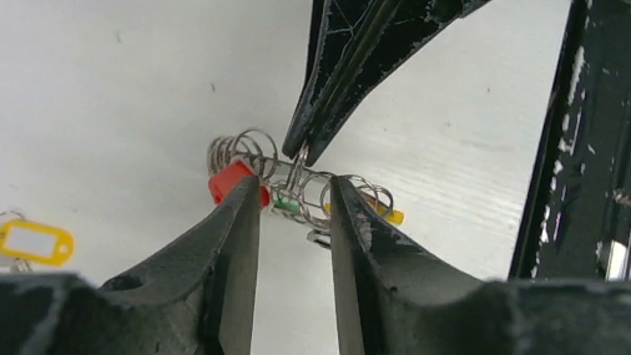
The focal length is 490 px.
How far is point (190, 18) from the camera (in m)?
0.35
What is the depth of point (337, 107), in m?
0.16
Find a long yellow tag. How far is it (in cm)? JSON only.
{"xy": [28, 241], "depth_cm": 30.5}
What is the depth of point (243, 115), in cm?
33.4
